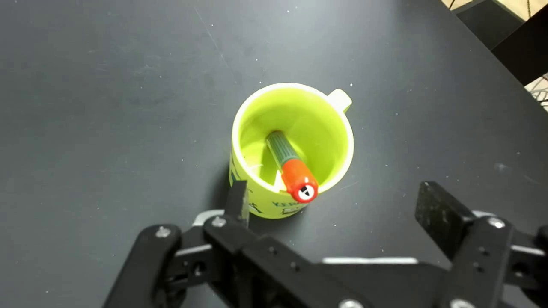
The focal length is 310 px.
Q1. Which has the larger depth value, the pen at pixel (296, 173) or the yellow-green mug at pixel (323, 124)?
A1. the yellow-green mug

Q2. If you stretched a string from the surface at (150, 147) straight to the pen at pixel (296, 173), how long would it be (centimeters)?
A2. roughly 16.8 centimeters

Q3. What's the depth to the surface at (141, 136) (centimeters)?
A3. roughly 29.7 centimeters

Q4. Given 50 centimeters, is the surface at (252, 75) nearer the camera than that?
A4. yes

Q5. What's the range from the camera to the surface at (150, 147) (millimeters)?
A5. roughly 295 millimeters

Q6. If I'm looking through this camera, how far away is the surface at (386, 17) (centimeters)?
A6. roughly 40.8 centimeters

